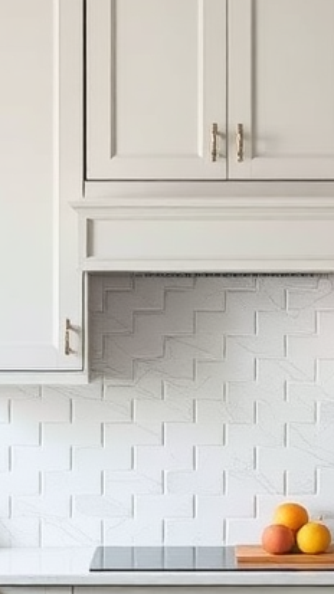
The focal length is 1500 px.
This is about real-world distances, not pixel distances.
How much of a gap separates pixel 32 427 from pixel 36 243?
622 millimetres

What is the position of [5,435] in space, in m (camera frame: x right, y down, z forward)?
(-0.49, 0.42, 4.52)

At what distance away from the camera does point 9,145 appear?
13.9 ft

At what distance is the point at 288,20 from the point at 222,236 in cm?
64

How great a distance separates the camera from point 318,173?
4.21m

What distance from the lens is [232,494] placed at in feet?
14.8

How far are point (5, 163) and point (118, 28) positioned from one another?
0.49 meters

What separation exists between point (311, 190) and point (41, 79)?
816 millimetres

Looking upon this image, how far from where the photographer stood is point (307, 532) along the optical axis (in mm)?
4133

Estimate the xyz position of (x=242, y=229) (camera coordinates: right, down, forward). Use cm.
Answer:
(21, -18, 412)

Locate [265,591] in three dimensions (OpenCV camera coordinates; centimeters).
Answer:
(26, 79, 395)

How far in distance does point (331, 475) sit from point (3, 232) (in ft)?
4.03

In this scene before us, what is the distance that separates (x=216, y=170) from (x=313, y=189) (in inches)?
10.8

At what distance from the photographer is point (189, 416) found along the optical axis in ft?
14.8

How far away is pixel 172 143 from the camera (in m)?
4.21

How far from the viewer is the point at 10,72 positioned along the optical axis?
4.25 m

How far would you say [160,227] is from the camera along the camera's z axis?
13.5 feet

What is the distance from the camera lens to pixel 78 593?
3.94 metres
